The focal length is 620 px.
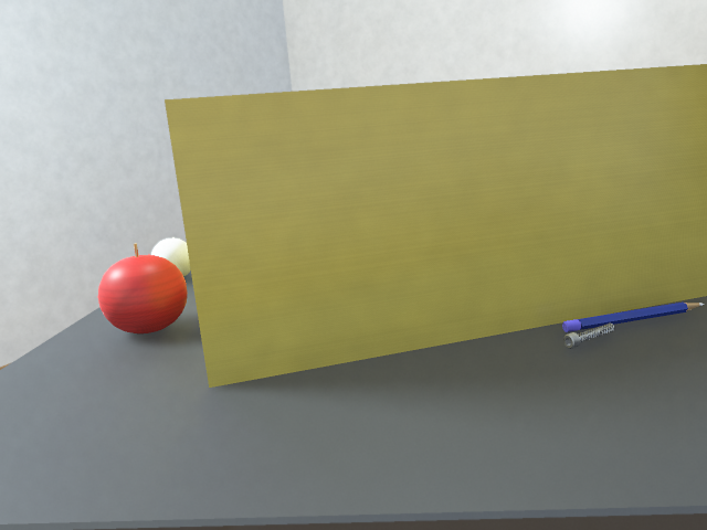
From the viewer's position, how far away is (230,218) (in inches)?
14.21

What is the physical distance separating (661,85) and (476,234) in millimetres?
164

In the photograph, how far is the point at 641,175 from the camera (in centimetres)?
42.2

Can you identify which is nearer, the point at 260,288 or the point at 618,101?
the point at 260,288

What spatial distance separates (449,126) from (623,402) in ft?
0.620

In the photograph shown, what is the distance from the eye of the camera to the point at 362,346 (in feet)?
1.308

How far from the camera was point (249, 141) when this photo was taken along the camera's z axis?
354 mm

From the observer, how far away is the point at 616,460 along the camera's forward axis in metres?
0.265

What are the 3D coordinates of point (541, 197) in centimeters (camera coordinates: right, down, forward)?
(12.6, -4.5, 40.7)

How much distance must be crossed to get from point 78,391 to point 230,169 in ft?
0.562

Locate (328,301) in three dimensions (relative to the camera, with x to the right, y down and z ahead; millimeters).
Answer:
(-15, 23, 387)

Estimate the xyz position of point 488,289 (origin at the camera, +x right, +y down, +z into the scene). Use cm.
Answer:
(9.1, 1.7, 41.2)

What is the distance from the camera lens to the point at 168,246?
2.069ft

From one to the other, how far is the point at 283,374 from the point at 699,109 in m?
0.339

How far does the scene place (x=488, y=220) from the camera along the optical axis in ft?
1.315

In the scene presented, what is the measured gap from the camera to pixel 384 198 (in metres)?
0.381

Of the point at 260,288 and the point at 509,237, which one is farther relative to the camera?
the point at 509,237

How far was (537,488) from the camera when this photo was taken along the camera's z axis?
0.252 meters

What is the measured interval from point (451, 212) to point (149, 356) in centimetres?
23.3

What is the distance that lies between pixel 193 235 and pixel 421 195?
0.139 m
